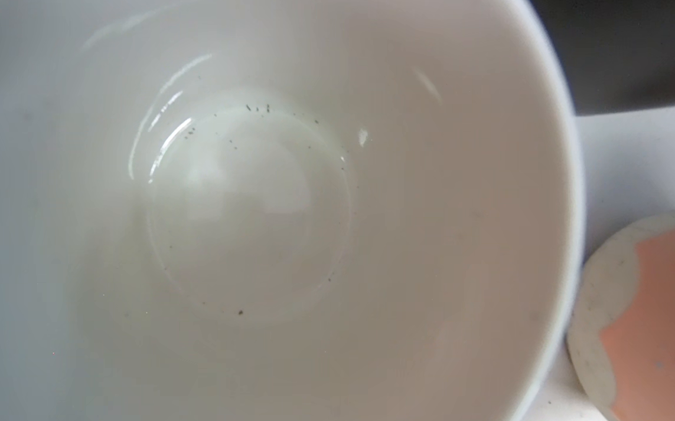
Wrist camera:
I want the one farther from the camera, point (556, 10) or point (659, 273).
Point (659, 273)

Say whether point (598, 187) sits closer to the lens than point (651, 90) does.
No

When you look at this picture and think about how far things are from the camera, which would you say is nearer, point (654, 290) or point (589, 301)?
Point (654, 290)

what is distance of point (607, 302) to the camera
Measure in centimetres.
14.8 centimeters

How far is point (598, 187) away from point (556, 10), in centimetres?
10.1 centimeters

